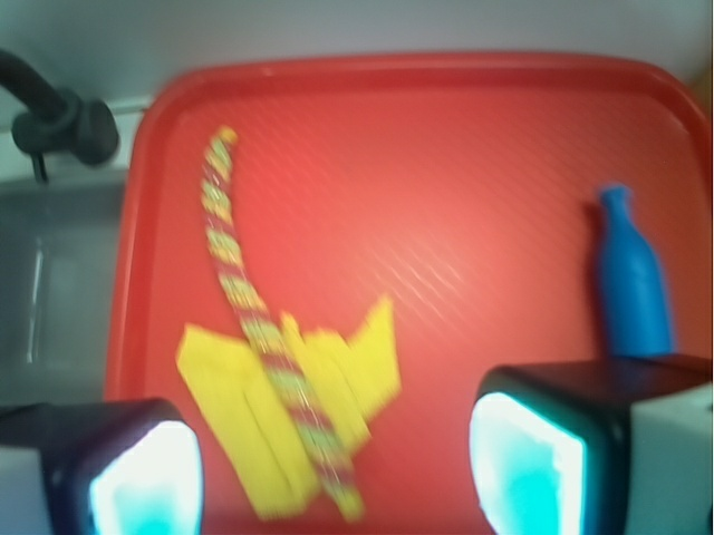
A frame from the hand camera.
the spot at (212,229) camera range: 22.7 centimetres
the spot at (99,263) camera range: 26.1 centimetres
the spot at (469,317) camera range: 21.2 centimetres
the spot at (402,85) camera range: 24.0 centimetres
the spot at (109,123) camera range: 25.5 centimetres
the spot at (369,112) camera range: 23.9 centimetres
